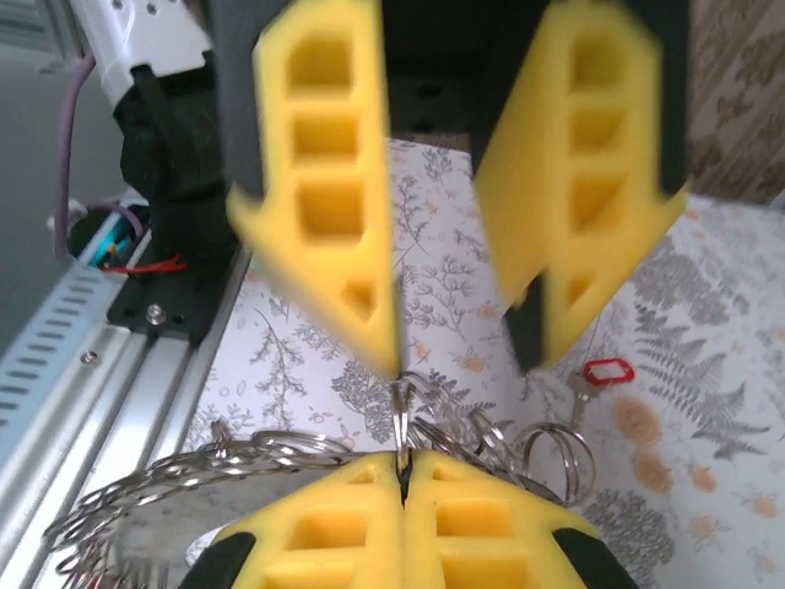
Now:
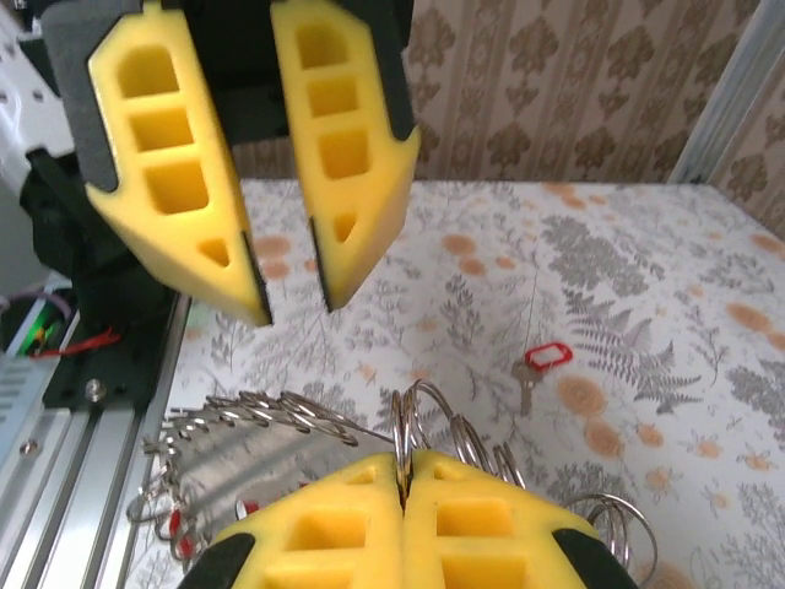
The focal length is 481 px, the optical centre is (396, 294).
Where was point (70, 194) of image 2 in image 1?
[165, 118]
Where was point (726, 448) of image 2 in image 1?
[782, 510]
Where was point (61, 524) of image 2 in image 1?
[110, 438]
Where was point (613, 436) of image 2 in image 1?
[663, 470]
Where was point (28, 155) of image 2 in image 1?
[133, 70]
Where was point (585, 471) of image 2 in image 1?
[627, 501]
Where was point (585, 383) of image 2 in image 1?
[643, 408]
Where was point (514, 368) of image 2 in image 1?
[571, 377]
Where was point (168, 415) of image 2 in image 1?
[220, 352]
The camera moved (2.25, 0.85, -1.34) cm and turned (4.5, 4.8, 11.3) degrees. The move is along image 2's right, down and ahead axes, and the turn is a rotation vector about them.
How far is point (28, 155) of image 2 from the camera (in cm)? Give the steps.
In image 1: (133, 70)
Lens distortion: small
With the camera's turn undone = (133, 70) rotated by (-4.5, -4.8, -11.3) degrees = (50, 164)
Shift in x = 50 - 28 = 22 px
Pixels from centre = 50 - 396 = -346 px
Depth = (focal length * move right - pixels from centre * move ahead) / shift = (481 * 2.25 - (-346) * (-1.34)) / 22 = (1082.25 - 463.64) / 22 = 618.61 / 22 = 28.1 cm
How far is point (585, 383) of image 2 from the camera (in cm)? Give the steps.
In image 1: (643, 408)
Lens distortion: small
With the camera's turn undone = (643, 408) rotated by (-4.5, -4.8, -11.3) degrees = (619, 397)
Shift in x = 619 - 585 = 34 px
Pixels from centre = 619 - 396 = 223 px
Depth = (focal length * move right - pixels from centre * move ahead) / shift = (481 * 2.25 - 223 * (-1.34)) / 34 = (1082.25 - (-298.82)) / 34 = 1381.07 / 34 = 40.6 cm
